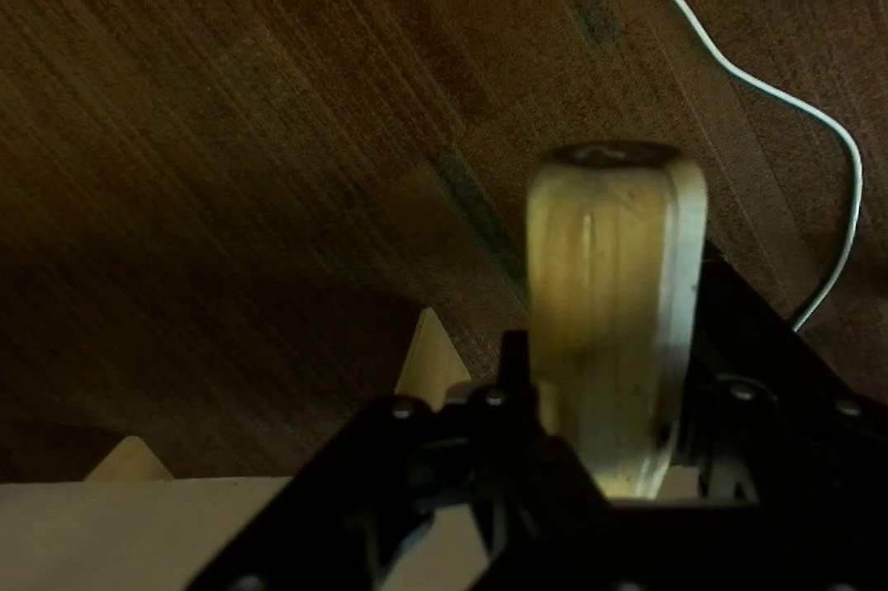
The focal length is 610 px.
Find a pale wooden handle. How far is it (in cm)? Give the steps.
Pixel: (614, 248)
Edge pixels: (529, 312), (693, 325)
Apparent size = √((693 − 529)² + (325 − 312)²) = 165 px
Real size ≈ 3.5 cm
Depth = focal length × real size / apparent size = 610 × 3.5 / 165 = 12.9 cm
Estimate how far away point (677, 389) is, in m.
0.14
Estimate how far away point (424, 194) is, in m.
1.00
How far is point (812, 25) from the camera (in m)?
0.89
